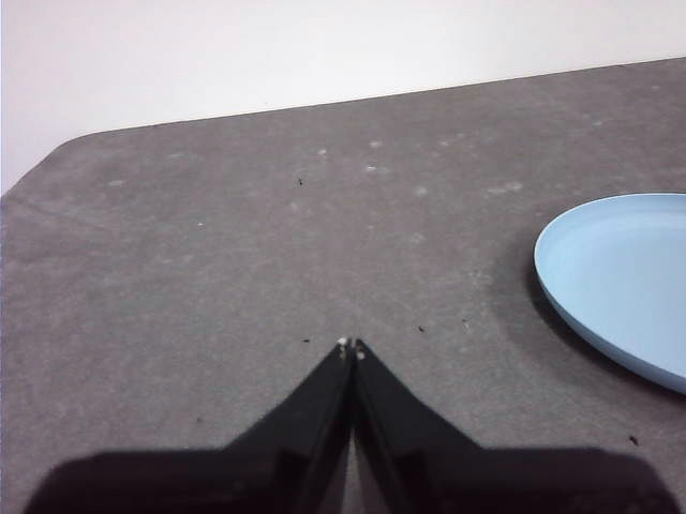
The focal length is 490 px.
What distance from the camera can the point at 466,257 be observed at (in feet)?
1.212

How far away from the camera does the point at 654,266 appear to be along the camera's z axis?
0.333 m

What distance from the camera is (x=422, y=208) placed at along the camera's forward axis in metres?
0.439

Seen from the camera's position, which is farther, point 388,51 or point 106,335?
point 388,51

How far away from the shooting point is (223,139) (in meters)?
0.647

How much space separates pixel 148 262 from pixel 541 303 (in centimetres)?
30.5

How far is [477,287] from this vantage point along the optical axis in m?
0.338

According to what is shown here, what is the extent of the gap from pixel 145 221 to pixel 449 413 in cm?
35.0

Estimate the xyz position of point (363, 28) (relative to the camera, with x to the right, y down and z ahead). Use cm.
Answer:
(1.8, -32.9, 69.9)

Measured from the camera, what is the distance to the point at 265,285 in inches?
14.23

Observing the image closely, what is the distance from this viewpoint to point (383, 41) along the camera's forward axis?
0.711m

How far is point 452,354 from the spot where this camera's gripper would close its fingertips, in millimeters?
167

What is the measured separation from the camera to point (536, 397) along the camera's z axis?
25.5 centimetres

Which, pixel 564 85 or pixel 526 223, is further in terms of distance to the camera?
pixel 564 85

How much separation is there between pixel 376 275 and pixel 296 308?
0.215 feet

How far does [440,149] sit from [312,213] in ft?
0.615

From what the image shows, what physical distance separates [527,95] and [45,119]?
69.0 cm

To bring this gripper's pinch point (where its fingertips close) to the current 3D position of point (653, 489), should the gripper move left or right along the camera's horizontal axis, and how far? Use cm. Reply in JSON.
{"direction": "right", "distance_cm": 3.3}

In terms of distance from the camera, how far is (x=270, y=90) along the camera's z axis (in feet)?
2.387

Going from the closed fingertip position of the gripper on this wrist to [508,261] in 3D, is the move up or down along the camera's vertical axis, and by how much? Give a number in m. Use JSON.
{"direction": "up", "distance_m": 0.024}

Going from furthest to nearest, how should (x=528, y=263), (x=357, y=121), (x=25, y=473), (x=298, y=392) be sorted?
(x=357, y=121), (x=528, y=263), (x=25, y=473), (x=298, y=392)

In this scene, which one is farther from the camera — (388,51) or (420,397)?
(388,51)

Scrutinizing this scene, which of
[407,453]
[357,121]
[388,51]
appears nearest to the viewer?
[407,453]

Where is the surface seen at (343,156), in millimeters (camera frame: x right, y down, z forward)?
(-9, -117, 561)

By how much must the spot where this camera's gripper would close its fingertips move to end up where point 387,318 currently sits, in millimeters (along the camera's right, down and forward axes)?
(24, 13, 185)

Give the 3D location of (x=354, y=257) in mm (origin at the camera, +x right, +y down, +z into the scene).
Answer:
(2, 0, 383)

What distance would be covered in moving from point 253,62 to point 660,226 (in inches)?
22.27
